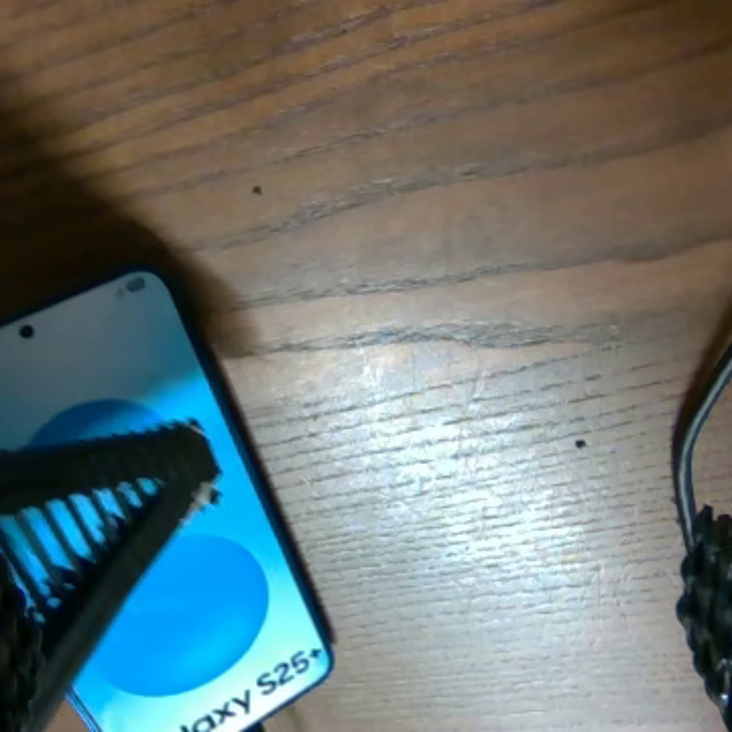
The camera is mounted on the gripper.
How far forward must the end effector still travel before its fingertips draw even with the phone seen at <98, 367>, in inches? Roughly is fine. 3
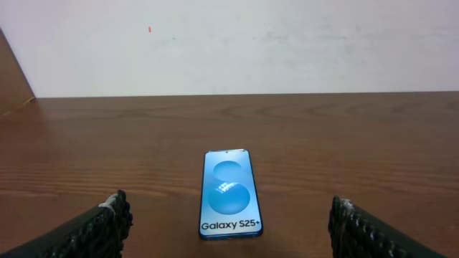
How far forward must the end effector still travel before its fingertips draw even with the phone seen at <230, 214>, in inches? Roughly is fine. 5
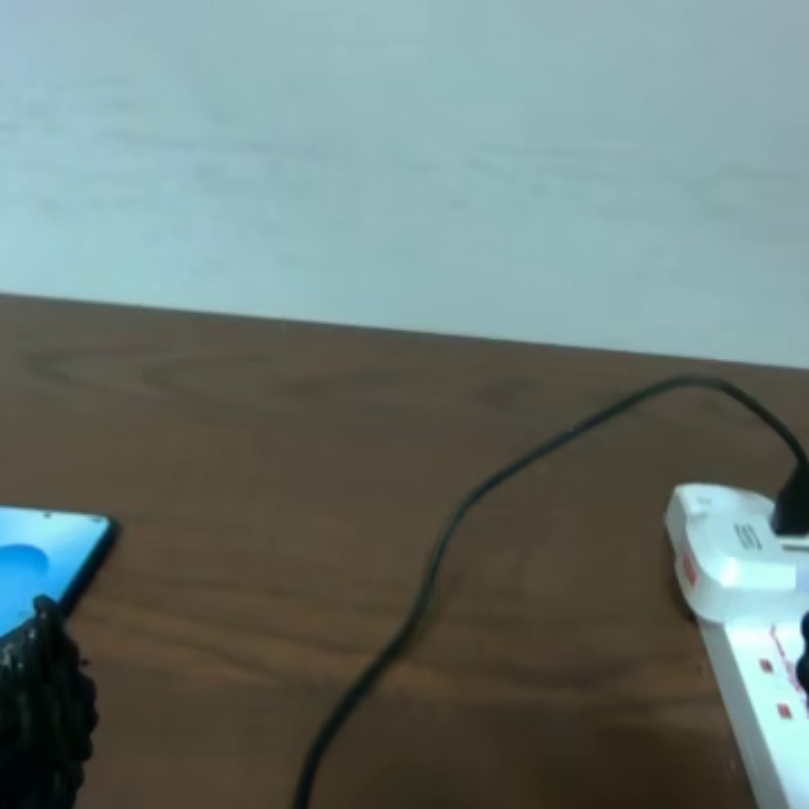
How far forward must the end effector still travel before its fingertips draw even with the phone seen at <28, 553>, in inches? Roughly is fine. 9
